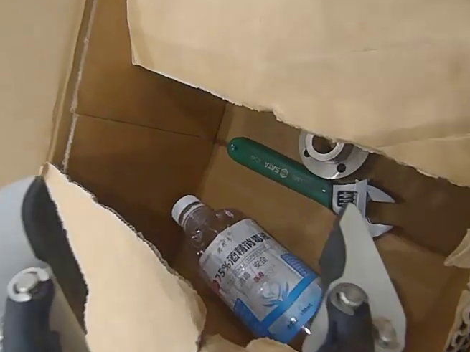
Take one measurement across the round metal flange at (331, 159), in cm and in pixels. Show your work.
True size ≈ 4.7 cm
Opposite edges: (299, 150), (359, 167)
Apparent size = √((359 - 299)² + (167 - 150)²) = 62 px
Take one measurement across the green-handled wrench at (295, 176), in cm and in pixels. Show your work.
True size ≈ 12.8 cm
Opposite edges: (228, 153), (367, 202)
Apparent size = √((367 - 228)² + (202 - 153)²) = 147 px
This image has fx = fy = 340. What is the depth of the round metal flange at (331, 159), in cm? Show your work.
Distance = focal length · true size / apparent size = 340 · 4.7 / 62 = 25.8 cm
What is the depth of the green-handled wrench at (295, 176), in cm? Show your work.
Distance = focal length · true size / apparent size = 340 · 12.8 / 147 = 29.6 cm
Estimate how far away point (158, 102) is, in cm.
27.6
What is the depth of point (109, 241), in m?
0.195
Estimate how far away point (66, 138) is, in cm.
24.1
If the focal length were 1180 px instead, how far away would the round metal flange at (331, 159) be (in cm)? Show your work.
Distance = focal length · true size / apparent size = 1180 · 4.7 / 62 = 89.5 cm
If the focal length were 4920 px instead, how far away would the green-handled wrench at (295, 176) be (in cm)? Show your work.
Distance = focal length · true size / apparent size = 4920 · 12.8 / 147 = 428.4 cm
